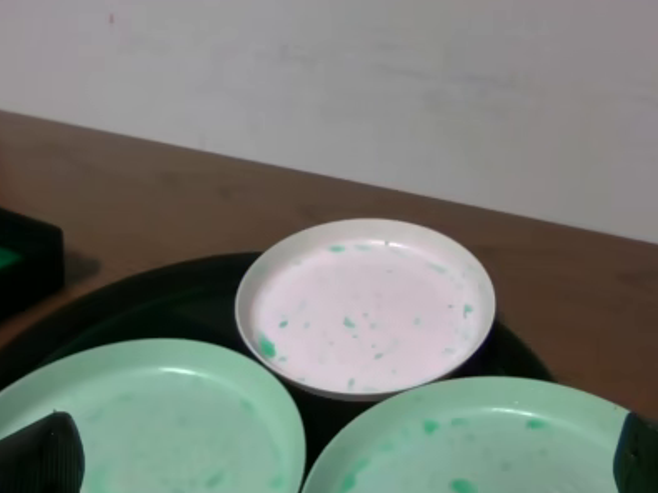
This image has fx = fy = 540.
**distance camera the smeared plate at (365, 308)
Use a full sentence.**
The estimated depth of the smeared plate at (365, 308) from the camera is 15.8 inches.

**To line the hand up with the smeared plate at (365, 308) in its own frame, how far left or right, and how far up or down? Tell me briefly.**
You'd move 0.7 inches to the right and 5.0 inches down.

